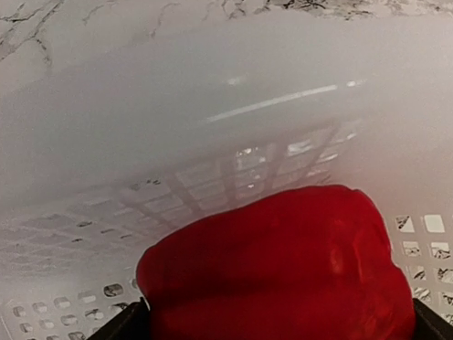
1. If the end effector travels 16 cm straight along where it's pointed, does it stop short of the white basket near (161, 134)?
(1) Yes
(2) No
2
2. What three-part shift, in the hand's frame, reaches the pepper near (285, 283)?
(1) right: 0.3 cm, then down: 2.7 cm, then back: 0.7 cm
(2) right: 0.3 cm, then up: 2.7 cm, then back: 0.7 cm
2
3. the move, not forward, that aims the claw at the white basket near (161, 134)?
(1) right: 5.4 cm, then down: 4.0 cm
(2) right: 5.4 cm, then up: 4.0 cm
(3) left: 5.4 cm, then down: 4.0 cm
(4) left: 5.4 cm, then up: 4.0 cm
4
